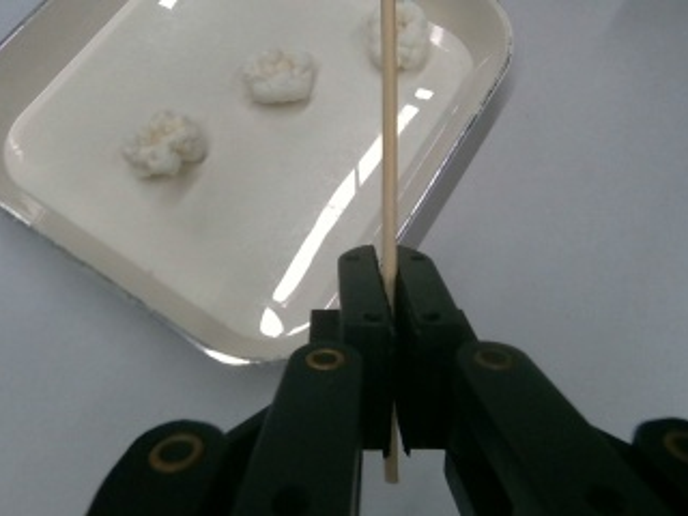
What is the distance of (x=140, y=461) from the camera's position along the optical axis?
0.054 metres

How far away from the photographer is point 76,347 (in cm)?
14.3

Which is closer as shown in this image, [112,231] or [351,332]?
[351,332]

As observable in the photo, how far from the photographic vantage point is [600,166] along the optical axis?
0.524ft

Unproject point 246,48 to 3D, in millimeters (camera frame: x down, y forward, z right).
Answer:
(-78, 173, -37)

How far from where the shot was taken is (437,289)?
0.270ft

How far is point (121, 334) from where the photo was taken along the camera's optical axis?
0.473ft

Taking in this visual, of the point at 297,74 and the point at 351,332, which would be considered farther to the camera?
the point at 297,74

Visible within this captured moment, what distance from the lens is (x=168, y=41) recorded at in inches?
6.88

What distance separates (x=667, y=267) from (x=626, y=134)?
0.048 m

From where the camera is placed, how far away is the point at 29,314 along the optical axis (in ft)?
0.480

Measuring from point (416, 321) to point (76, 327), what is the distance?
0.120 meters

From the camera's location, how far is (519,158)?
161mm

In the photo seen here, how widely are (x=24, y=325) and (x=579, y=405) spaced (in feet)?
0.564

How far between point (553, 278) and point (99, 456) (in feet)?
0.484

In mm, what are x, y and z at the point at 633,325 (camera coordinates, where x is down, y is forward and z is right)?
(21, 144, 88)

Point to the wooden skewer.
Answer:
(390, 130)

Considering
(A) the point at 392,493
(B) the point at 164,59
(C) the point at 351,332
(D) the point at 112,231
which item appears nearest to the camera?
(C) the point at 351,332
